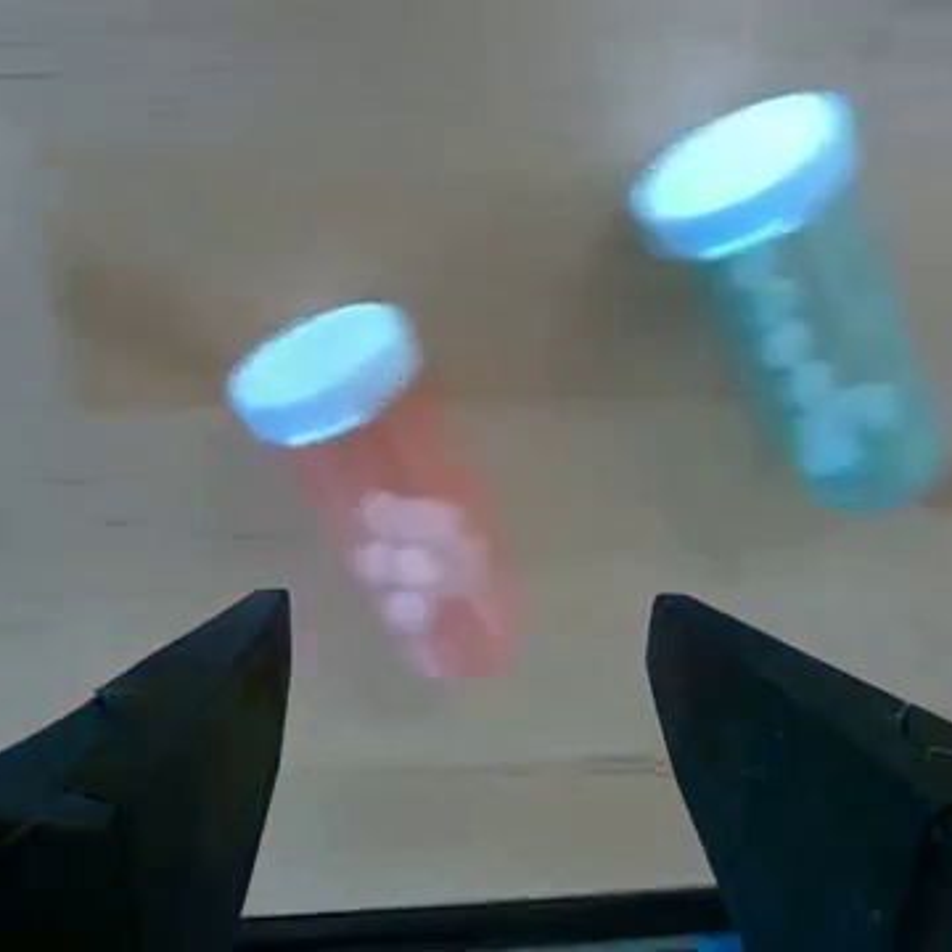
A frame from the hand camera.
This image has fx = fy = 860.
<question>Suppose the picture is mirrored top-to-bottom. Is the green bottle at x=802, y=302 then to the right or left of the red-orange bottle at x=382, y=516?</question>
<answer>right</answer>
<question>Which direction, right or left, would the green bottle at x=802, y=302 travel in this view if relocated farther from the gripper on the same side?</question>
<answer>right</answer>
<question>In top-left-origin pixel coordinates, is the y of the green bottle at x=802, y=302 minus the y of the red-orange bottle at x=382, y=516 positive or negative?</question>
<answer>negative</answer>
